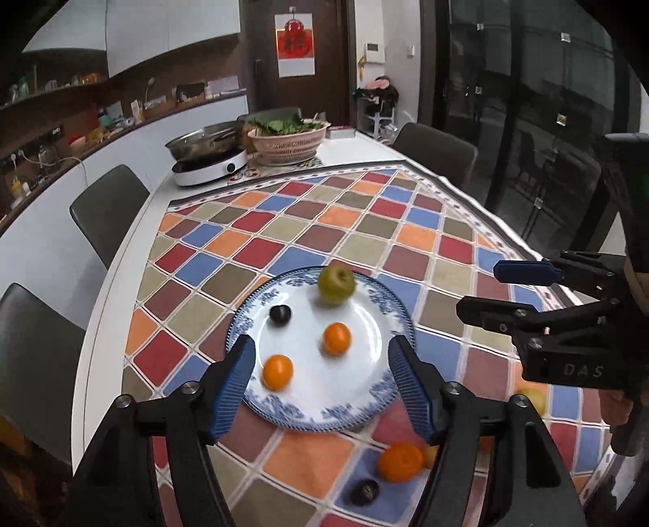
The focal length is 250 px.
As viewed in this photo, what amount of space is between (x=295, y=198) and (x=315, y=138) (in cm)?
24.8

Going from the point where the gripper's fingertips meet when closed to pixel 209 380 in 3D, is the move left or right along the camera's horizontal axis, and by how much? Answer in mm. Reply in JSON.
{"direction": "left", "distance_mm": 44}

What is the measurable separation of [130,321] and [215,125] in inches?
27.59

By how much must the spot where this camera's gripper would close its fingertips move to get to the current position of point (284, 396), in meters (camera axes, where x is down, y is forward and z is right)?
(0.086, 0.096, -0.037)

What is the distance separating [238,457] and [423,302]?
0.943 ft

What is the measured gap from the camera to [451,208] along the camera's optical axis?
0.50 m

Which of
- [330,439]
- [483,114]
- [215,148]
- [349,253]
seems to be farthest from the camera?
[483,114]

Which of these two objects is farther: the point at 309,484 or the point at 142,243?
the point at 142,243

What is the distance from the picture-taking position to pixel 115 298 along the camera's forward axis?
336 millimetres

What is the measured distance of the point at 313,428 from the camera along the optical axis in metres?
0.20

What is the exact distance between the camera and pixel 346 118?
2042 millimetres

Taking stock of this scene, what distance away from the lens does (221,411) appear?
7.5cm

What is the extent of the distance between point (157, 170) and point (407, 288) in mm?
1924

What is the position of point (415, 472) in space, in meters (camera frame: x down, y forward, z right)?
(0.166, 0.151, 0.079)

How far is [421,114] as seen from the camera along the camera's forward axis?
4.847 ft

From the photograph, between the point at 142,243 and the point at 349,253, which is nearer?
the point at 349,253

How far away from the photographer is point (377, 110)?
5.620 ft

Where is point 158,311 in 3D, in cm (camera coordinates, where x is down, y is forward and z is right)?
(5.5, 31.6, -24.7)

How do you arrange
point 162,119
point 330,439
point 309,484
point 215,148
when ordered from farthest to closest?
point 162,119 > point 215,148 > point 330,439 > point 309,484

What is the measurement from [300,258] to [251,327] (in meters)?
0.14

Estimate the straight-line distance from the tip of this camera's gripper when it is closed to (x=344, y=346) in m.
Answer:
0.13

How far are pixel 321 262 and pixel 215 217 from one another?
11.04 inches

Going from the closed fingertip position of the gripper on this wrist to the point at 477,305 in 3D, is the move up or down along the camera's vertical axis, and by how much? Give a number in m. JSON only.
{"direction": "up", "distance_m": 0.018}

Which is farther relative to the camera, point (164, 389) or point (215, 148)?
point (215, 148)

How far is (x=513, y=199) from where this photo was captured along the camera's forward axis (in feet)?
3.56

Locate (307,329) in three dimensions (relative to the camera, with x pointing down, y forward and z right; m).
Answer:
(0.064, 0.289, -0.017)

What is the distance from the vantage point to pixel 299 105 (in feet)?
6.17
